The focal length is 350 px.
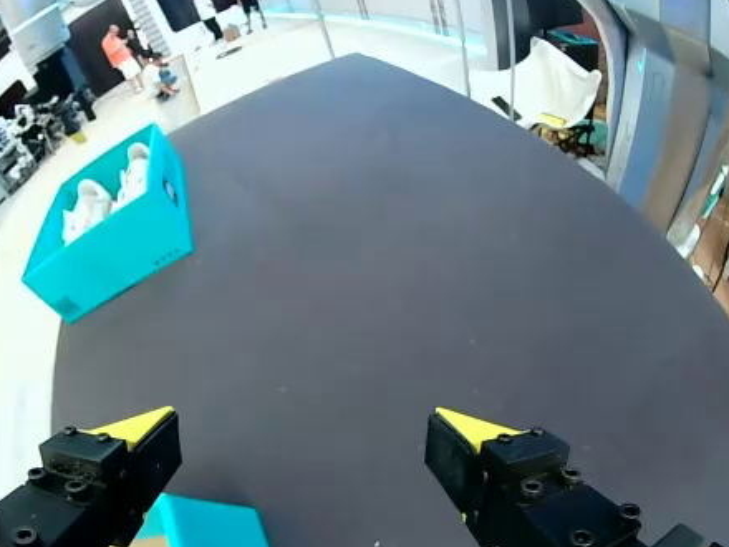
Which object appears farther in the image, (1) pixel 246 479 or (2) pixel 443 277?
(2) pixel 443 277

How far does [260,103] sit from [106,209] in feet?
1.712

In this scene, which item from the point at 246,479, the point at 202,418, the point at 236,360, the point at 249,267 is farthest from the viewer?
the point at 249,267

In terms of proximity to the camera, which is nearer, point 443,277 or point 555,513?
point 555,513

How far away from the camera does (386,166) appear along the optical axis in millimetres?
571

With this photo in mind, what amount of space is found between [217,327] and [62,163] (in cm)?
602.8

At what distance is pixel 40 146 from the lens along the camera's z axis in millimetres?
4137

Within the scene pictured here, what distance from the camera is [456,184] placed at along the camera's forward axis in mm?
517

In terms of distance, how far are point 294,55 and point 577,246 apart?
4.544 meters

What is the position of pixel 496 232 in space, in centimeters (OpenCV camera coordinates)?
(17.8, -5.4, 44.5)

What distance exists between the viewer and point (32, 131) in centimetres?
391.0

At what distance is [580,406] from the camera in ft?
0.955

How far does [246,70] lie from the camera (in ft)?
12.665

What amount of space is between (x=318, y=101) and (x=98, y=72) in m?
7.549

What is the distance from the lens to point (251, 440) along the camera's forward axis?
0.326 metres

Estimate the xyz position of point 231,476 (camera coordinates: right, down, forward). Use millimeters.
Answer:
(-130, 212, 300)

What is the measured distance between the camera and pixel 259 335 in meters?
0.407

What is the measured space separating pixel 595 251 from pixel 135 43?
737.6 centimetres

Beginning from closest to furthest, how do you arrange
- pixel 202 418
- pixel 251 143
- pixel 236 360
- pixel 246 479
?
pixel 246 479 < pixel 202 418 < pixel 236 360 < pixel 251 143

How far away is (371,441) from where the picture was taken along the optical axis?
1.021 feet

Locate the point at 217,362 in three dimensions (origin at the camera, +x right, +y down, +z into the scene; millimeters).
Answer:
(-177, 109, 392)

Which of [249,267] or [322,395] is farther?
[249,267]

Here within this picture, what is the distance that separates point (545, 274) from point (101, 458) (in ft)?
1.461
